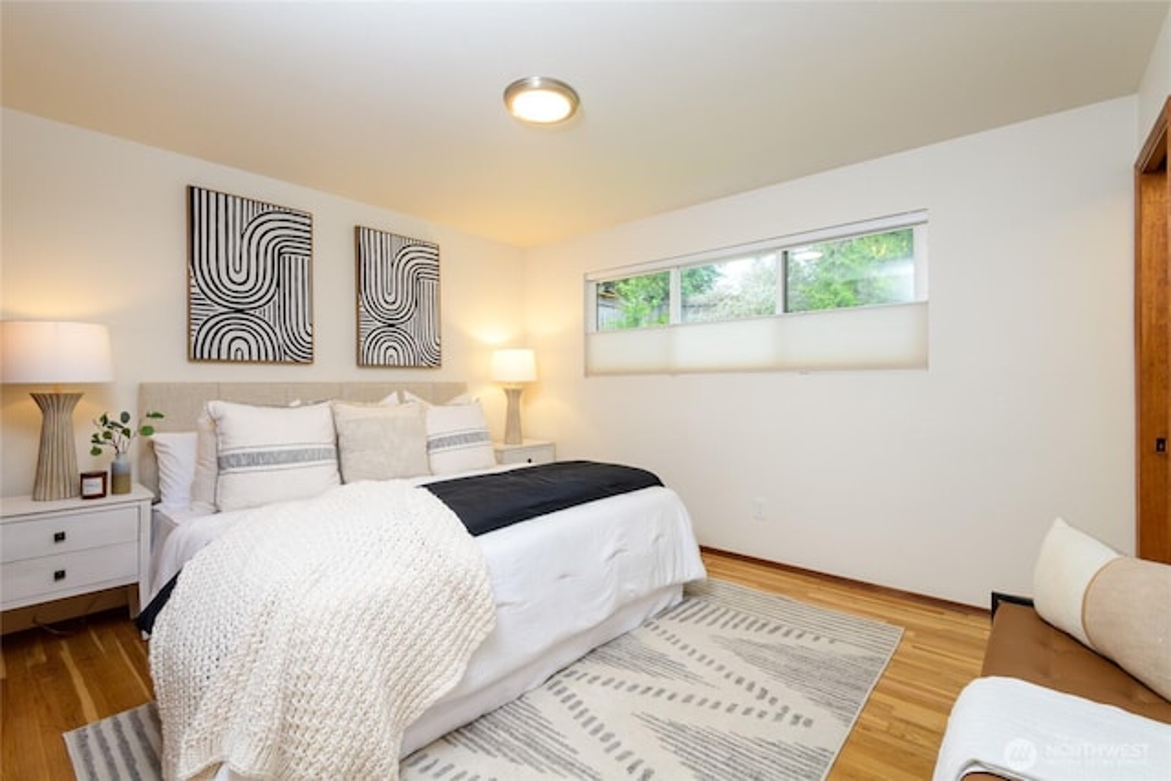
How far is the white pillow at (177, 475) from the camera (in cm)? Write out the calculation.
Opposite edges: (175, 432), (177, 509)
Real span ≈ 37.3 cm
Span in pixels = √((177 − 175)² + (509 − 432)²) = 77 px
Focal length ≈ 530 px
Distance from the camera = focal length × real span / span in pixels = 530 × 37.3 / 77 = 256.7 cm
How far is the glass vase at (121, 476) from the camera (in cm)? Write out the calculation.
Opposite edges: (120, 452), (120, 495)
Real span ≈ 19.3 cm
Span in pixels = 495 − 452 = 43 px
Distance from the camera = focal length × real span / span in pixels = 530 × 19.3 / 43 = 237.9 cm
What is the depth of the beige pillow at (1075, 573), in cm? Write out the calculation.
Opposite edges: (1086, 533), (1055, 627)
Real span ≈ 26.9 cm
Span in pixels = √((1086 − 1055)² + (627 − 533)²) = 99 px
Distance from the camera = focal length × real span / span in pixels = 530 × 26.9 / 99 = 144.0 cm
